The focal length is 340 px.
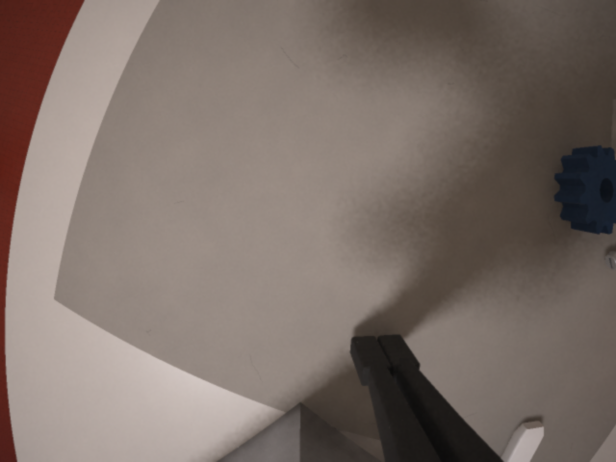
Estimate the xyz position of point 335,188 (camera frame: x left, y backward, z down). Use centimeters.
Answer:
(-1.0, -12.8, -1.6)

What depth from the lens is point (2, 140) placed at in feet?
3.300

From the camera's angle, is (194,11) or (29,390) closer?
(194,11)

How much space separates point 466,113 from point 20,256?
0.710 ft

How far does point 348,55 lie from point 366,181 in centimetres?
5.0

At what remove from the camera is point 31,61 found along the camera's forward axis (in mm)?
970

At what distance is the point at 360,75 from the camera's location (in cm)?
12.3

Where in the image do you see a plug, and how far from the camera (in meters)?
[524,442], 0.137 meters

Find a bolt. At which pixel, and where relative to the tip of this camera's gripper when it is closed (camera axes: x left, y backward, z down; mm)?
[615,257], offset (-130, 5, -32)

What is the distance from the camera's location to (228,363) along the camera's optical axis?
5.36 inches

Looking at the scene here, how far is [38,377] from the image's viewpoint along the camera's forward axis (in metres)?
0.138

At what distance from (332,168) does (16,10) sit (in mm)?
1833

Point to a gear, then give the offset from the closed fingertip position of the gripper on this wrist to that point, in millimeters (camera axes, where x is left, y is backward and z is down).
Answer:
[586,190], offset (-90, 20, -62)

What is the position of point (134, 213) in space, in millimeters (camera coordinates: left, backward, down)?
(70, -128, -7)

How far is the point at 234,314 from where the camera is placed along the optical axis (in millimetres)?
133

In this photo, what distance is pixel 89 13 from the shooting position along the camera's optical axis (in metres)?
0.116

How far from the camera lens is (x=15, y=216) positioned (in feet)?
0.416

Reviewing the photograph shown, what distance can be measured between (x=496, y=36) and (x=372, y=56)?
0.061 metres
